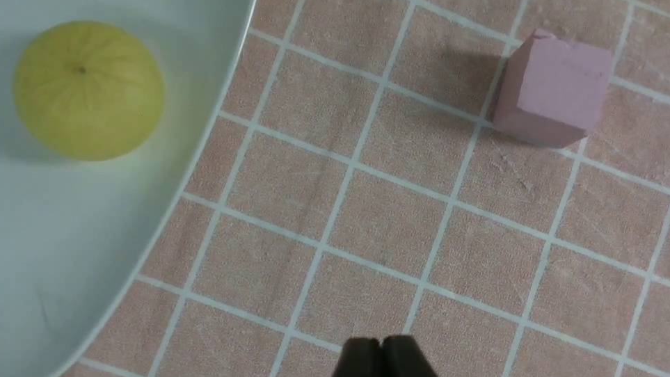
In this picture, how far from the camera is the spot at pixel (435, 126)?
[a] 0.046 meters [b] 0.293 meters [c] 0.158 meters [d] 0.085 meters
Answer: b
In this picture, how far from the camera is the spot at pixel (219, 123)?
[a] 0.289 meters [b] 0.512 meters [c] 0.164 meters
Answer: a
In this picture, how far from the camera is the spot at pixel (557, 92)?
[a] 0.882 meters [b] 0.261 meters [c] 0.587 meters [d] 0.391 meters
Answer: b
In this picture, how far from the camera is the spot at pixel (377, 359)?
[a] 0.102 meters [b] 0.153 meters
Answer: a
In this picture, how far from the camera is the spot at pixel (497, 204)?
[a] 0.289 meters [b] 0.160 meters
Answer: a
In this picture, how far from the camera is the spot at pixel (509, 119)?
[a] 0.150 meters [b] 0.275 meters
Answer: b
